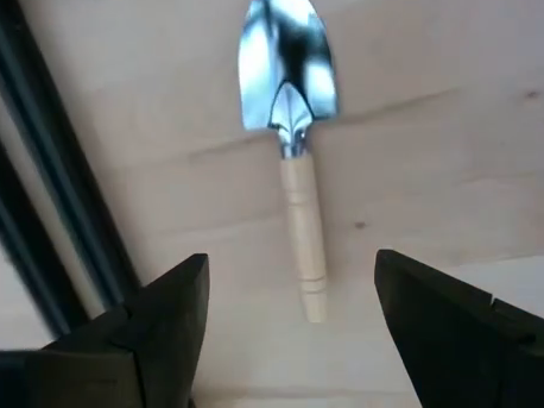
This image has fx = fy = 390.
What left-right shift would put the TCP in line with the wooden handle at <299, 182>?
1.4 centimetres to the right, more or less.
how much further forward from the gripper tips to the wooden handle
Approximately 10.0 centimetres.
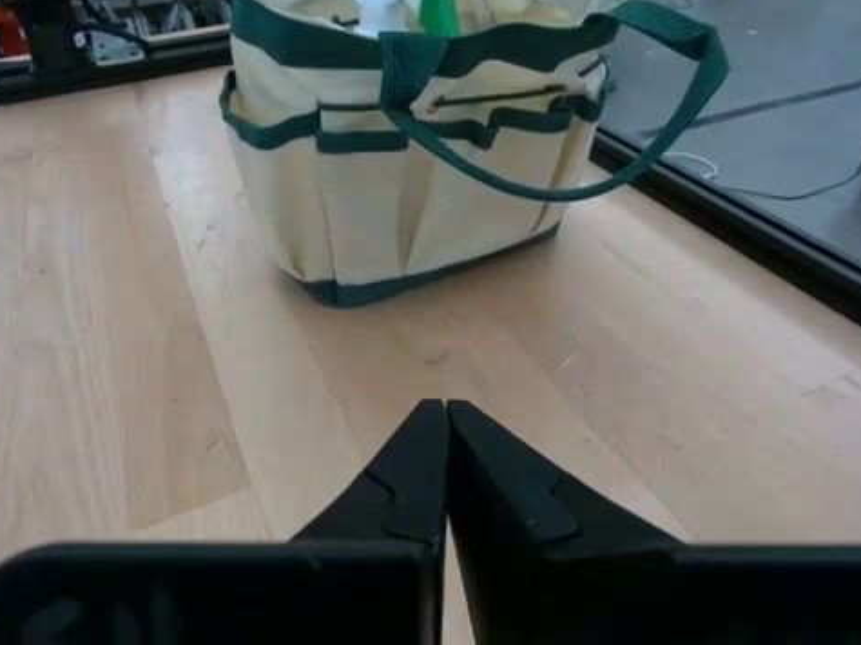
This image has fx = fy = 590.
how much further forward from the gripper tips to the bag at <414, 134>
Approximately 13.1 centimetres.
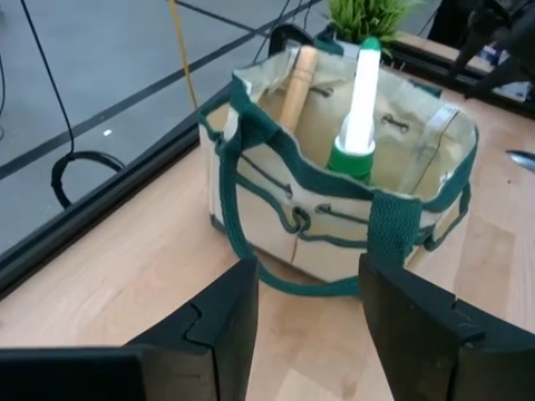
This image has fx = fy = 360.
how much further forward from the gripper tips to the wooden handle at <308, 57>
Approximately 22.7 centimetres.
